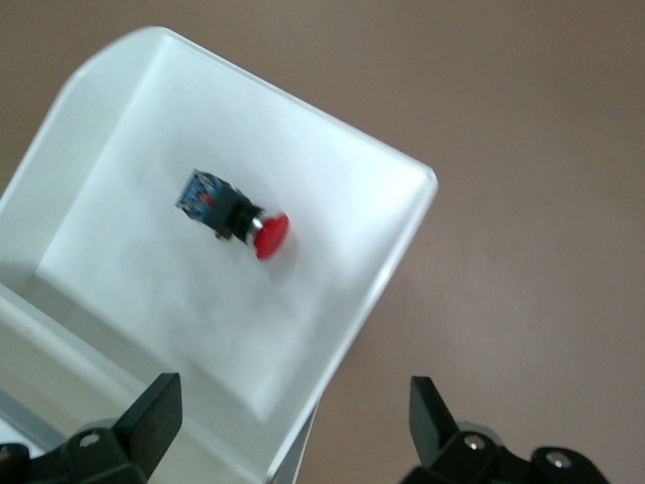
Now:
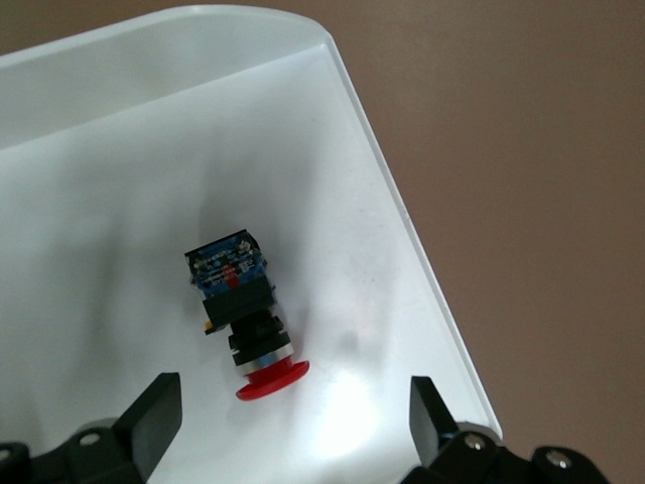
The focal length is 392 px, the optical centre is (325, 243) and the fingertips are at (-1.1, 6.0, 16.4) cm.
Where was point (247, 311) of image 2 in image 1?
[227, 209]
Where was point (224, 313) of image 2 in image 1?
[218, 220]
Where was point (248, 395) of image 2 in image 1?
[264, 255]
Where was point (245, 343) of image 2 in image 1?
[239, 226]
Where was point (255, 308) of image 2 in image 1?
[231, 204]
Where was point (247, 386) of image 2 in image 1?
[258, 251]
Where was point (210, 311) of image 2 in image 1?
[210, 224]
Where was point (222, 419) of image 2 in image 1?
[269, 284]
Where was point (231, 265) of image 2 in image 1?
[203, 194]
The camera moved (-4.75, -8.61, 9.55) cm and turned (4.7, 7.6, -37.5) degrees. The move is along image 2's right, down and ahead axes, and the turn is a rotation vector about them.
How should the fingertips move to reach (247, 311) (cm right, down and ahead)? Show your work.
Same point in image 1: (227, 209)
Lens distortion: small
Without the rotation = (227, 209) rotated by (-4.7, -7.6, 37.5) degrees = (207, 168)
Disparity in y = 168 - 311 = -143 px
Pixels from centre = 168 - 243 = -75 px
Depth = (focal length × move down - pixels from centre × move ahead) / disparity = (392 × (-8.61) - (-75) × 9.55) / (-143) = (-3375.12 - (-716.25)) / (-143) = -2658.87 / (-143) = 18.6 cm
Right of the camera = (x - centre x) × depth / focal length = (247 - 325) × 18.6 / 392 = -3.7 cm
Down from the camera = (y - centre y) × depth / focal length = (311 - 243) × 18.6 / 392 = 3.2 cm
Offset = (right, down, depth) - fingertips = (-3.7, 3.2, 18.6) - (-1.1, 6.0, 16.4) = (-2.6, -2.8, 2.2) cm
Between the fingers? no
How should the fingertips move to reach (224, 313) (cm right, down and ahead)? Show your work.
Same point in image 1: (218, 220)
Lens distortion: small
Without the rotation = (218, 220) rotated by (-4.7, -7.6, 37.5) degrees = (192, 171)
Disparity in y = 171 - 313 = -142 px
Pixels from centre = 171 - 243 = -72 px
Depth = (focal length × move down - pixels from centre × move ahead) / disparity = (392 × (-8.61) - (-72) × 9.55) / (-142) = (-3375.12 - (-687.6)) / (-142) = -2687.52 / (-142) = 18.9 cm
Right of the camera = (x - centre x) × depth / focal length = (224 - 325) × 18.9 / 392 = -4.9 cm
Down from the camera = (y - centre y) × depth / focal length = (313 - 243) × 18.9 / 392 = 3.4 cm
Offset = (right, down, depth) - fingertips = (-4.9, 3.4, 18.9) - (-1.1, 6.0, 16.4) = (-3.8, -2.6, 2.5) cm
Between the fingers? no
